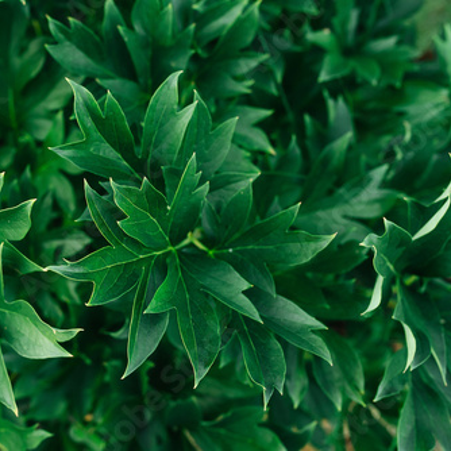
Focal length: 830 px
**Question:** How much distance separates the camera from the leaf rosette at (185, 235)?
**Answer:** Somewhere near 27.5 in.

